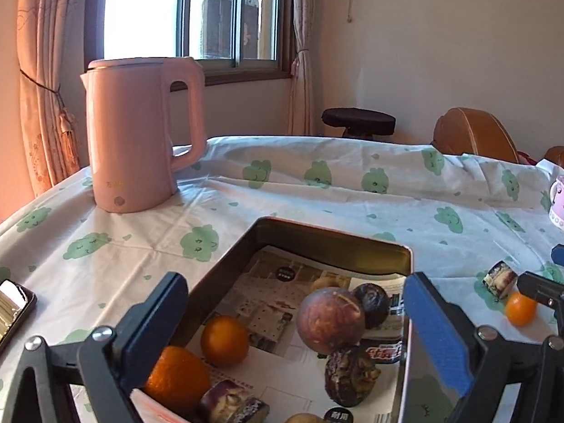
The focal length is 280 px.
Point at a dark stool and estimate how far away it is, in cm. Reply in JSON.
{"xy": [359, 121], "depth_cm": 199.5}
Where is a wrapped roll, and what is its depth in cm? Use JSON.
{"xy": [234, 410], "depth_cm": 11.2}
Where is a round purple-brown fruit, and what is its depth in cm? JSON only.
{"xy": [332, 323], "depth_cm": 16.2}
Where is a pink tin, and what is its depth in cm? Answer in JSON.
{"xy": [339, 241], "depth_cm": 25.5}
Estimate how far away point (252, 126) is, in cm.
192.7
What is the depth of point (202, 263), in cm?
26.8
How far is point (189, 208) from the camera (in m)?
0.364
